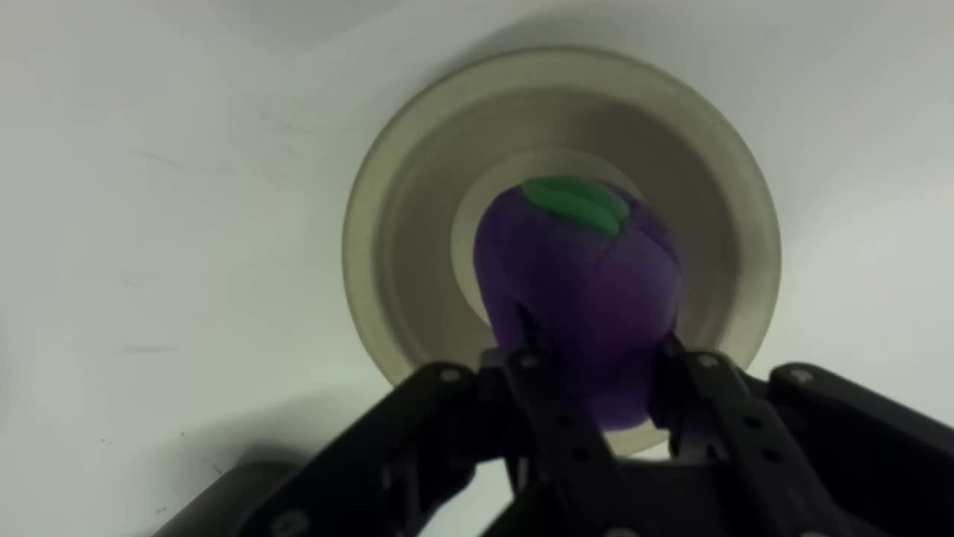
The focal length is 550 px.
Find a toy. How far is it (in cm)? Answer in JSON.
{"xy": [581, 276], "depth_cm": 14.0}
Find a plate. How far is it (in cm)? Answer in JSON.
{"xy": [364, 246], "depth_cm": 21.9}
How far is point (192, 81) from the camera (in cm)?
24.9
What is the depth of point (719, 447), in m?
0.095
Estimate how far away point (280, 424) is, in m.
0.295
